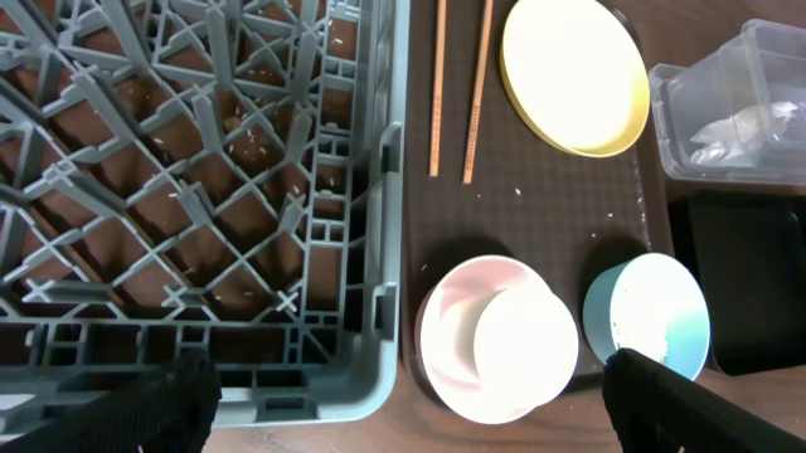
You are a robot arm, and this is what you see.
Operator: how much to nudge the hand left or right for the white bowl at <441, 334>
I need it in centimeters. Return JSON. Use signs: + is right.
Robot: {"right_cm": 2.5}
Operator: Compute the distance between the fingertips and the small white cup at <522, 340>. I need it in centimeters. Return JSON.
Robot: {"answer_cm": 18.2}
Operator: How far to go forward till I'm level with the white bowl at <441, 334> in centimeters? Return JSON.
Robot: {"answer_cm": 14.8}
